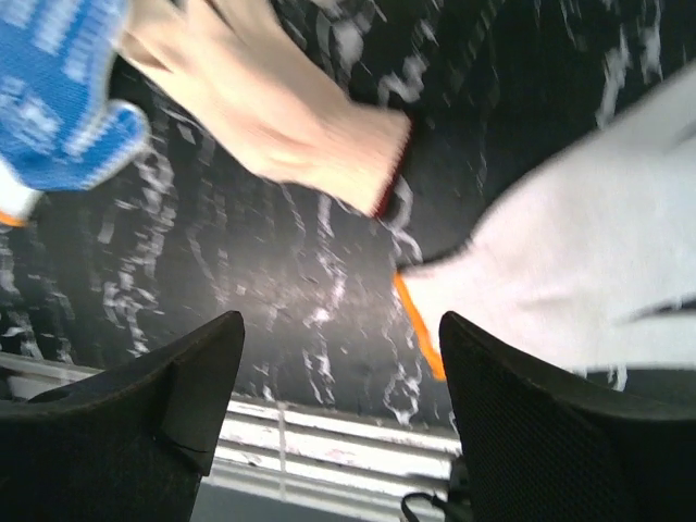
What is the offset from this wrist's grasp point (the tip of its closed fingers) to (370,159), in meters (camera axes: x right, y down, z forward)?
(0.015, -0.080, 0.092)

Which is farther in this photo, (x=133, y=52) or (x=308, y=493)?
(x=308, y=493)

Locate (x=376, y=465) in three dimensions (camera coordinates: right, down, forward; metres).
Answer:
(0.022, 0.155, 0.329)

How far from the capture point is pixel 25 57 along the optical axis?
0.295m

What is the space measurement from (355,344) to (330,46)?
0.193 m

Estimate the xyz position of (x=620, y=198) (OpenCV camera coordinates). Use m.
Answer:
(0.152, -0.038, 0.236)

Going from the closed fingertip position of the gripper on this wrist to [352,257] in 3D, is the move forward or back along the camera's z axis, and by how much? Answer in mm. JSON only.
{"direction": "forward", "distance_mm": 136}

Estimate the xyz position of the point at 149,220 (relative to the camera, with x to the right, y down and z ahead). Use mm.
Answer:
(-148, -34, 315)

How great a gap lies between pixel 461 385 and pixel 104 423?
0.297 ft

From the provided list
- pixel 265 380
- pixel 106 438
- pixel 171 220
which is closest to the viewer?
pixel 106 438

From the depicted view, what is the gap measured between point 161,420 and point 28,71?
0.331 m

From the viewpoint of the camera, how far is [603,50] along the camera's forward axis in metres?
0.219

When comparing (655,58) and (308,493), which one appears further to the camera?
(308,493)

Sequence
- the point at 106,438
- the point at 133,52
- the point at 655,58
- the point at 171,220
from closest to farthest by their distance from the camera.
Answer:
the point at 106,438 → the point at 655,58 → the point at 133,52 → the point at 171,220

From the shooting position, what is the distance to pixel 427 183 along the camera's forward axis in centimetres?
26.0

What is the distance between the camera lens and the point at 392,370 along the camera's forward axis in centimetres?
30.2

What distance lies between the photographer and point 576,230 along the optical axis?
24.6 cm

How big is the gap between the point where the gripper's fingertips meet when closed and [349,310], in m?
0.148

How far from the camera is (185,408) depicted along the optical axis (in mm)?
95

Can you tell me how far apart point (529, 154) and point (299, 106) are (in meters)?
0.133

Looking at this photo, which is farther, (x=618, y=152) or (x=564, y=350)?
(x=564, y=350)

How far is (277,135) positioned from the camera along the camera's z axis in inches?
9.86

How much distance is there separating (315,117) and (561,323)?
7.61 inches

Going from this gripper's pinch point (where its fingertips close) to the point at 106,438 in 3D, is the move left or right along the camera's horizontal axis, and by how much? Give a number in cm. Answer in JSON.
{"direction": "left", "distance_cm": 3.4}

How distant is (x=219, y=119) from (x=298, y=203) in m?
0.074

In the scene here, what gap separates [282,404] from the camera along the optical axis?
0.334 m

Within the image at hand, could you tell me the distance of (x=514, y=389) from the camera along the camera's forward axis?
0.084m
